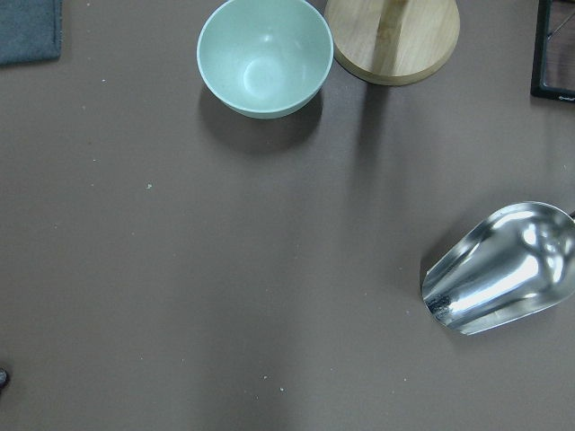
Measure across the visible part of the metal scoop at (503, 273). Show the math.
Real size ~ 9.4 cm
Edges: (483, 221), (521, 317)
Size in pixels = sqrt((521 - 483)**2 + (317 - 221)**2) = 103 px
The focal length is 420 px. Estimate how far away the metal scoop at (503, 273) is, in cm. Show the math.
Depth = focal length * real size / size in pixels = 420 * 9.4 / 103 = 38.3 cm
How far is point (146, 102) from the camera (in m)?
0.463
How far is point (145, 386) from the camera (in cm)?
40.4
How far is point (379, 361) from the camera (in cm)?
40.1
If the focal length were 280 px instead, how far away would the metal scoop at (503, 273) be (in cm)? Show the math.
Depth = focal length * real size / size in pixels = 280 * 9.4 / 103 = 25.6 cm
